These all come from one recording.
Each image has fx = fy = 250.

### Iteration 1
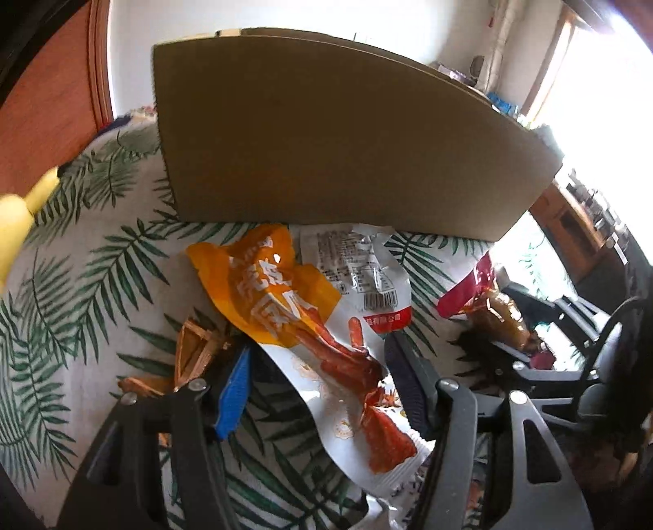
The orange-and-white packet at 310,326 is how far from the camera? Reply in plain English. The z-distance from the camera to the orange-and-white packet at 310,326 is 11.4 cm.
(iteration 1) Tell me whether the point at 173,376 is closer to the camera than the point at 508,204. yep

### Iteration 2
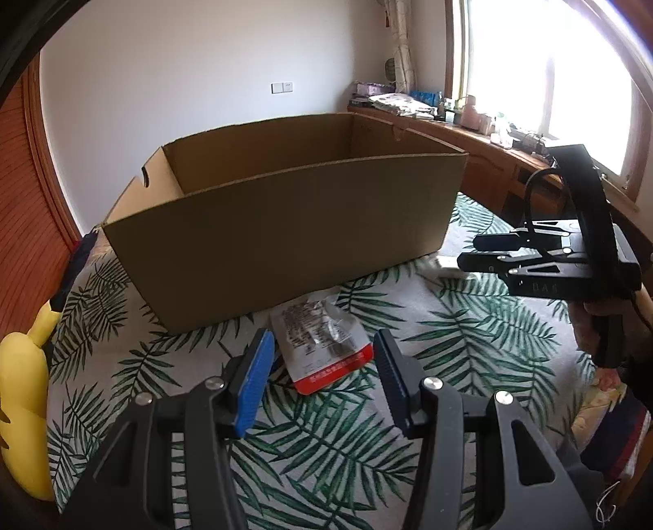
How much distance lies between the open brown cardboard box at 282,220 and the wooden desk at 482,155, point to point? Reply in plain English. As the crow flies, the open brown cardboard box at 282,220 to the wooden desk at 482,155 is 132.6 cm.
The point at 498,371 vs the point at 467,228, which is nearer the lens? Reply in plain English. Of the point at 498,371 and the point at 467,228, the shallower in depth is the point at 498,371.
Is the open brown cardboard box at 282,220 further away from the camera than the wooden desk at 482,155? nope
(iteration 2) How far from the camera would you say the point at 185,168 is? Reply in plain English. Seen from the camera, the point at 185,168 lies at a depth of 29.6 cm.
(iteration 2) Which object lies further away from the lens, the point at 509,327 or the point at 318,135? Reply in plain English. Checking the point at 509,327 against the point at 318,135, the farther from the camera turns out to be the point at 318,135.
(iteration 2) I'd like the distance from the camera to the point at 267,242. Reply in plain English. The image puts the point at 267,242 at a depth of 16.9 cm.
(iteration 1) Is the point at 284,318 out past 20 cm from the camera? nope
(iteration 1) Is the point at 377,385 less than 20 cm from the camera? yep
